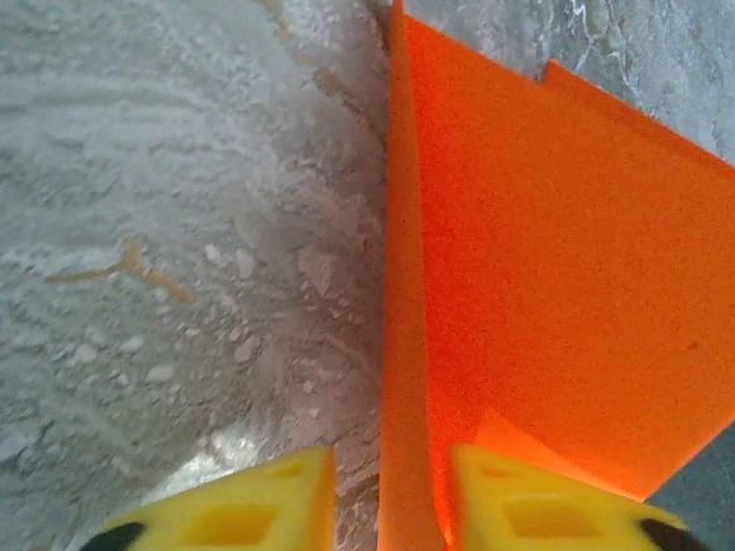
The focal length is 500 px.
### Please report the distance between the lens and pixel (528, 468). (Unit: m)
~0.076 m

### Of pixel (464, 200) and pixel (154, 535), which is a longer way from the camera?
Pixel (464, 200)

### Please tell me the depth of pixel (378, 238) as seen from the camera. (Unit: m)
~0.110 m

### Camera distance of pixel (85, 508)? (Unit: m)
~0.085 m

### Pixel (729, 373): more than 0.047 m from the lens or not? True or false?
True

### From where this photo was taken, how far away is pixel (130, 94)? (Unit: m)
~0.075 m

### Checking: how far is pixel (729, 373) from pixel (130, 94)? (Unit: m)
~0.115 m

